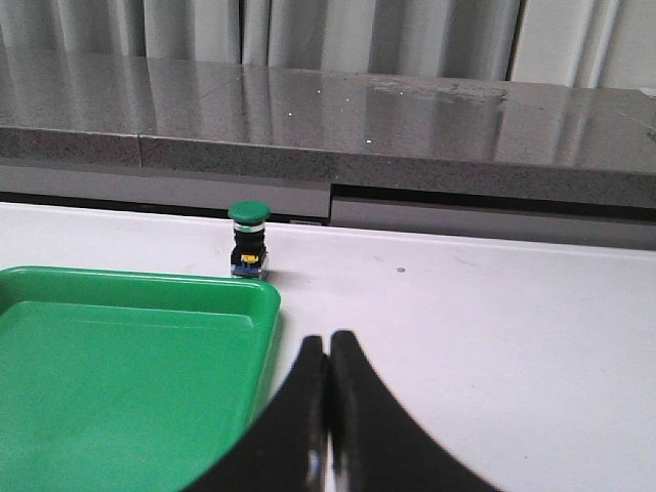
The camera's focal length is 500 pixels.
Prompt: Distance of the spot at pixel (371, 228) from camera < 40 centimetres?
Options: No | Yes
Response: No

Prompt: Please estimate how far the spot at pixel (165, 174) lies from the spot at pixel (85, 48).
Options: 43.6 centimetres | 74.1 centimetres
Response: 74.1 centimetres

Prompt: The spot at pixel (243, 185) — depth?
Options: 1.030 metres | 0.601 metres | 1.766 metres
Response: 0.601 metres

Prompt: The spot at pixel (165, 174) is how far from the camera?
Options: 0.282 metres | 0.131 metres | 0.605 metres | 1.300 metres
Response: 0.605 metres

